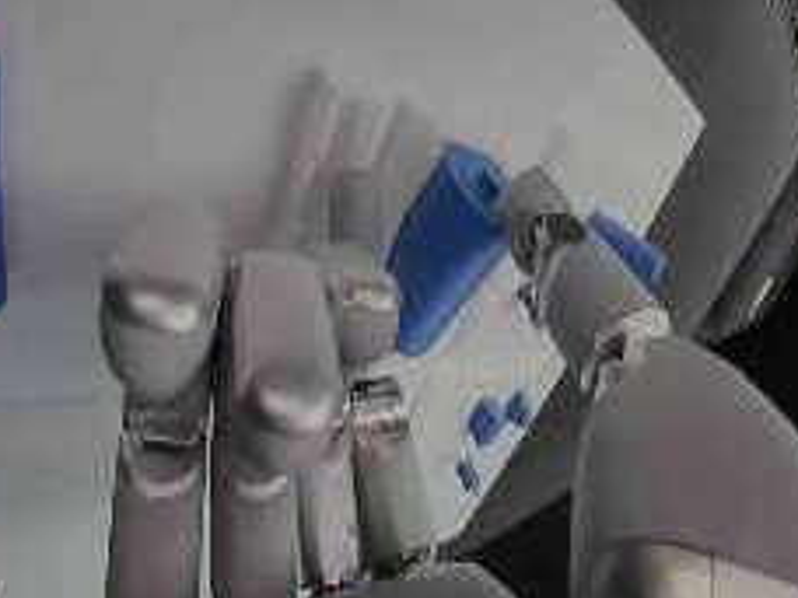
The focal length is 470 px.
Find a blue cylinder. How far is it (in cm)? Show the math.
Position in the image: (446, 246)
Edges: (401, 229), (485, 278)
Size in pixels = sqrt((485 - 401)^2 + (278 - 229)^2) = 97 px
Actual size ≈ 3.2 cm
Depth = focal length * actual size / size in pixels = 470 * 3.2 / 97 = 15.5 cm
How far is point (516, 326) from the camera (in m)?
0.27
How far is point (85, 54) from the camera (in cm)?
8.2
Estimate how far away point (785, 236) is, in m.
1.31
